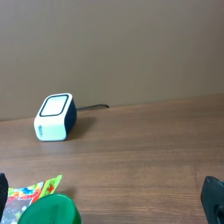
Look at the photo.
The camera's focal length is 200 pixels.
how far left or right do the fingers have to go to be in line with the tub at (52,211)
Answer in centimeters.
Answer: left: 5.8 centimetres
How far must the jaws travel forward to reach the level of the tub at (52,211) (centimeters)?
Answer: 8.3 centimetres
which way in the cam pic up or down so the jaws face the tub at (52,211)
Answer: down
